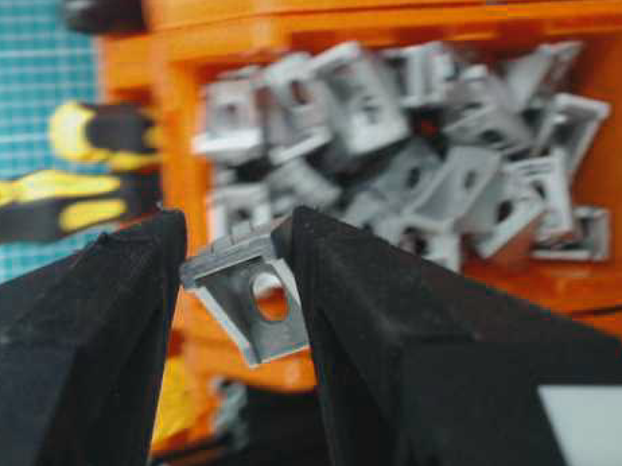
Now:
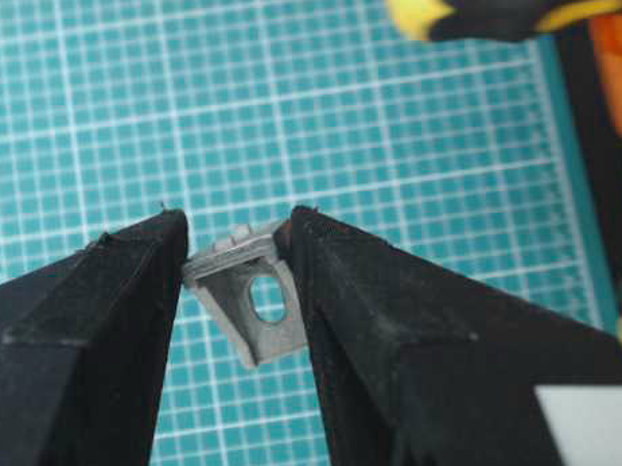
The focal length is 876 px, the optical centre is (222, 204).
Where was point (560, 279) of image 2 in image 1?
hidden
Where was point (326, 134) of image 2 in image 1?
out of view
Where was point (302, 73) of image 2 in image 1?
out of view
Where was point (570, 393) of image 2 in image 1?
on the gripper
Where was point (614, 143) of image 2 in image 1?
hidden
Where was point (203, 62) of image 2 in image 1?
out of view
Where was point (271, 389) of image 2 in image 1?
out of view
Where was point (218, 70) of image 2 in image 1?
out of view
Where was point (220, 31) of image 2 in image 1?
out of view
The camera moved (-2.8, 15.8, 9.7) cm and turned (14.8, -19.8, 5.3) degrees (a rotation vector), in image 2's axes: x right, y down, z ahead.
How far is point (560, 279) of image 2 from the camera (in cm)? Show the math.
Match in image 1: hidden, so can't triangulate
Estimated depth ≈ 40.0 cm
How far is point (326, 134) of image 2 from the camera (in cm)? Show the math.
Match in image 1: out of view, so can't triangulate
Estimated depth ≈ 41.2 cm
